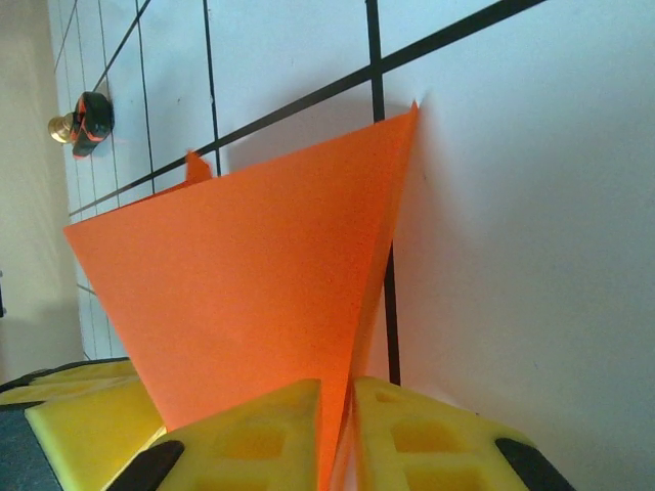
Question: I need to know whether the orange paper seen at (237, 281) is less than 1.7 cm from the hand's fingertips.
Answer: no

